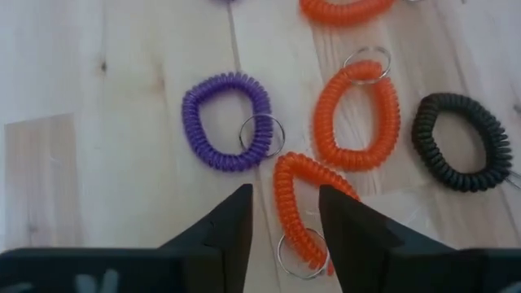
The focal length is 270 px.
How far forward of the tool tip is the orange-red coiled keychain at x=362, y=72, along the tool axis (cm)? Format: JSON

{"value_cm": 5}

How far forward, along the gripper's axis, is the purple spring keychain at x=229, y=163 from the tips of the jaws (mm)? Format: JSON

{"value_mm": 24}

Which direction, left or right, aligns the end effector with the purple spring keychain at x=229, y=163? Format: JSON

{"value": "left"}

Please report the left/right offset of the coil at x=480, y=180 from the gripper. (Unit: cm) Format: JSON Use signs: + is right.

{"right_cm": 10}

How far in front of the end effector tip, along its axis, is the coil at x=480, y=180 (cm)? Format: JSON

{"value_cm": 2}

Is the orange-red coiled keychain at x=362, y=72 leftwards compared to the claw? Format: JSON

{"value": false}

